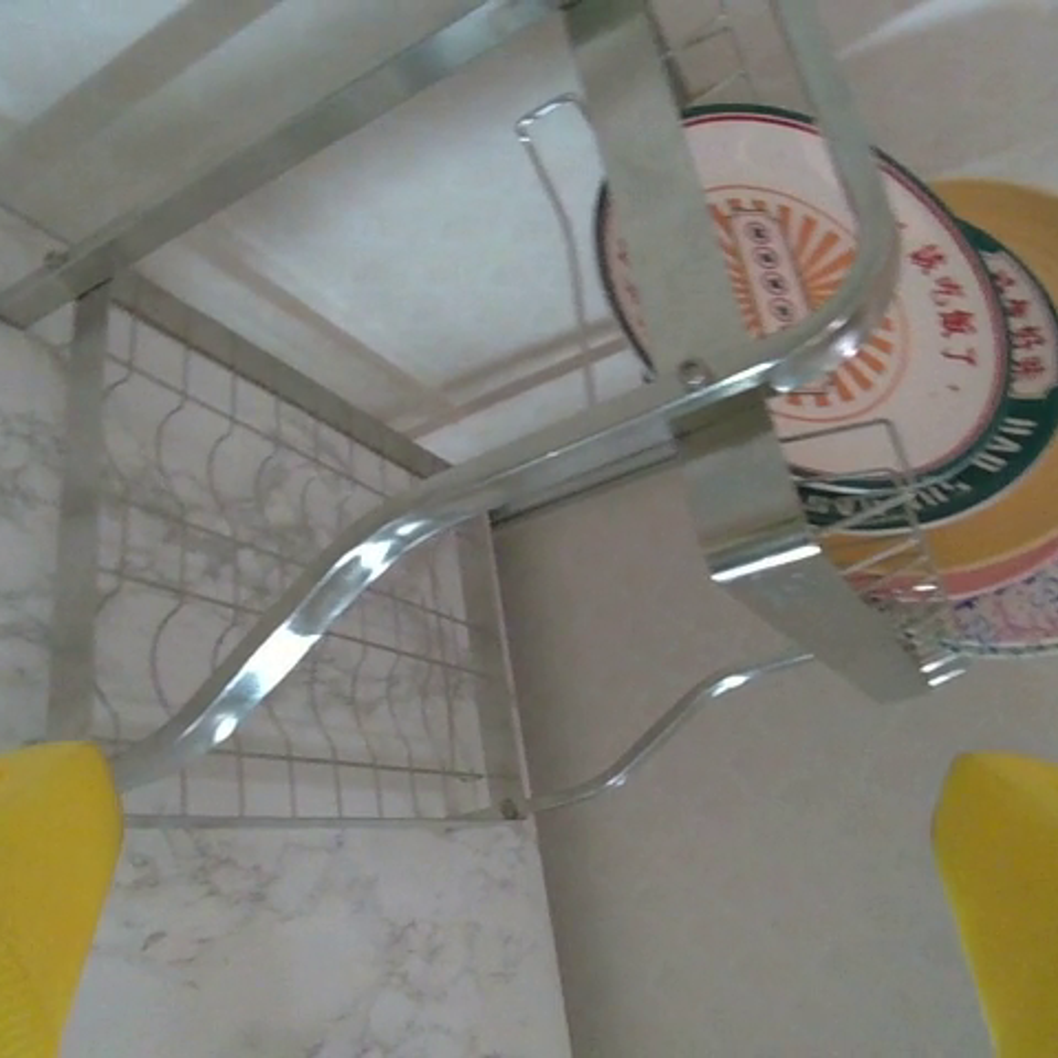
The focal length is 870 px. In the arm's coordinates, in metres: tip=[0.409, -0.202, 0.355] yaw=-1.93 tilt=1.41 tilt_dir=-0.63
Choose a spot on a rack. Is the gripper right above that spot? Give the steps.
Rack: pixel (477, 508)
Going straight down, the gripper lands: left of the image
Offset right in the image ≈ 0.086 m
Offset up in the image ≈ 0.147 m
Image right, in the arm's axes = (cos(yaw), sin(yaw)) = (cos(-1.93), sin(-1.93)) = (-0.352, -0.936)
Image up, in the arm's axes = (-sin(yaw), cos(yaw)) = (0.936, -0.352)
Move = offset right * image right + offset up * image up = 0.086 * (-0.352, -0.936) + 0.147 * (0.936, -0.352) = (0.107, -0.132) m
New position = tip + move = (0.409, -0.202) + (0.107, -0.132) = (0.516, -0.334) m
Distance to move = sqrt(0.107^2 + (-0.132)^2) = 0.170 m
Lined up (within 0.02 m)? 0.170 >= 0.02, so no
